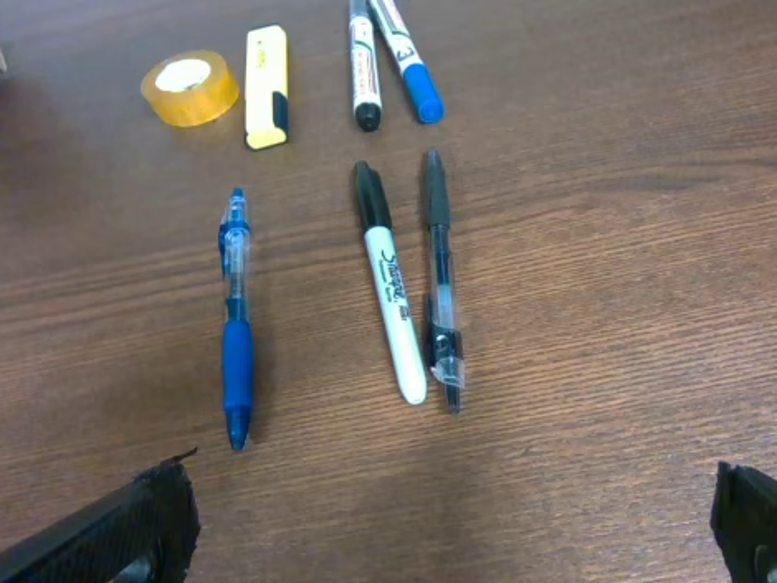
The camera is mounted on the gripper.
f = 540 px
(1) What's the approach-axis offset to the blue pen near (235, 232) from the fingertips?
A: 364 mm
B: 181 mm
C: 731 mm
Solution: B
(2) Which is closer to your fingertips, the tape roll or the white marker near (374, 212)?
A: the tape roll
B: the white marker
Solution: B
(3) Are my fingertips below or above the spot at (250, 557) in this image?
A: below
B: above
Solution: B
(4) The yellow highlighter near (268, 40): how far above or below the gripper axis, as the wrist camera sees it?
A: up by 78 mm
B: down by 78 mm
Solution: A
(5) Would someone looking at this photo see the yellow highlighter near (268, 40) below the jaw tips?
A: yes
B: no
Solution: B
